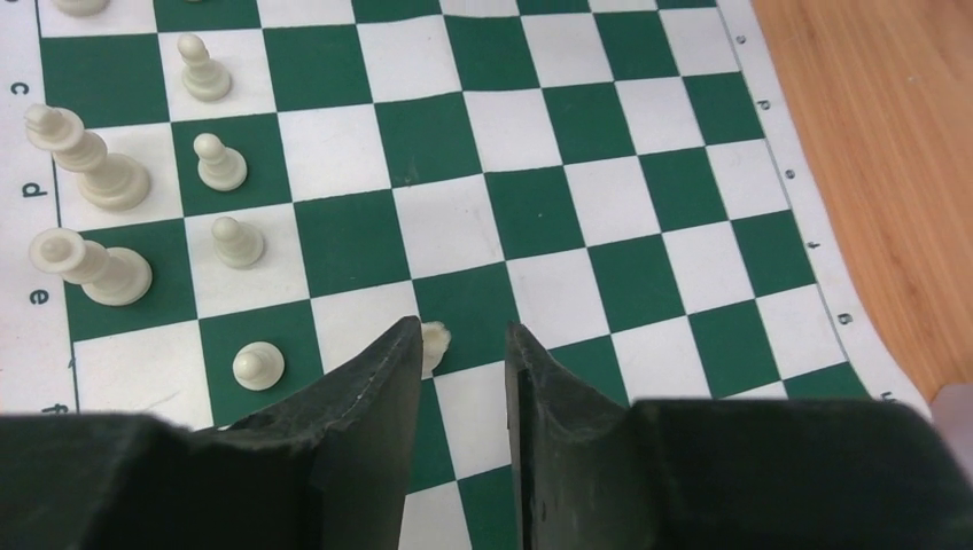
How far off is the cream-white pawn at (435,342) from whoever took this picture? Report lengths in cm.
17.7 centimetres
gripper has to go right for the cream-white pawn at (435,342)?
no
